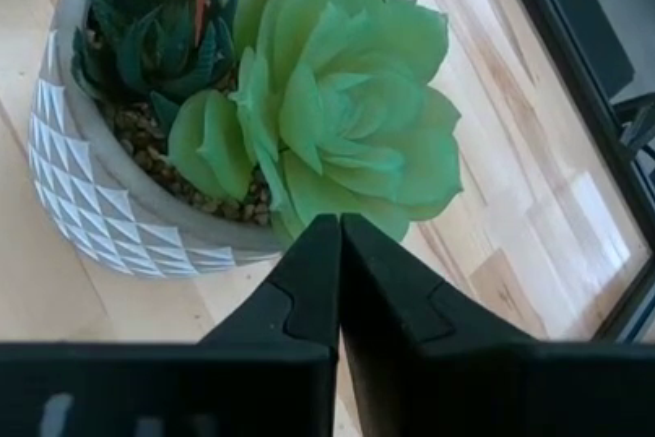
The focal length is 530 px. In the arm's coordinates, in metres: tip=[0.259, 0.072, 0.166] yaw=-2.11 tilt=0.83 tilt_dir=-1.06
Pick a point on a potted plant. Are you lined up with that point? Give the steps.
Potted plant: pixel (241, 112)
Where the gripper would land if lowered straight down: (136, 294)
Offset right in the picture ~ -0.015 m (as if seen from straight overhead; perspective puts the point's pixel right of the landing spot)
Offset up in the picture ~ 0.033 m
Picture right, in the arm's axes = (cos(yaw), sin(yaw)) = (cos(-2.11), sin(-2.11)) = (-0.513, -0.858)
Picture up, in the arm's axes = (-sin(yaw), cos(yaw)) = (0.858, -0.513)
Move = offset right * picture right + offset up * picture up = -0.015 * (-0.513, -0.858) + 0.033 * (0.858, -0.513) = (0.036, -0.004) m
Target = tip + move = (0.259, 0.072) + (0.036, -0.004) = (0.295, 0.068) m
Length of the move = sqrt(0.036**2 + (-0.004)**2) = 0.036 m
Lined up (within 0.02 m)? 0.036 >= 0.02, so no
